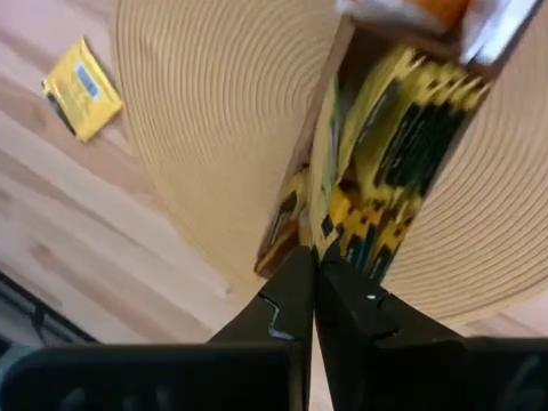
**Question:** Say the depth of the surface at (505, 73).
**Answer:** 0.204 metres

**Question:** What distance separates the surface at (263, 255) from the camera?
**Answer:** 0.220 metres

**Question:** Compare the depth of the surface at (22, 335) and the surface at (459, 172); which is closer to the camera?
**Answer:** the surface at (459, 172)

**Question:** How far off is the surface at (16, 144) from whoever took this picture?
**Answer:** 0.388 metres

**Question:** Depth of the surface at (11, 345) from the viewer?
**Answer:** 2.354 metres

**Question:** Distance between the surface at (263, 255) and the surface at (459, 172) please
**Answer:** 0.135 metres

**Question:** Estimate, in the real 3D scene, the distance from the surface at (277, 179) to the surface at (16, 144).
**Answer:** 0.291 metres

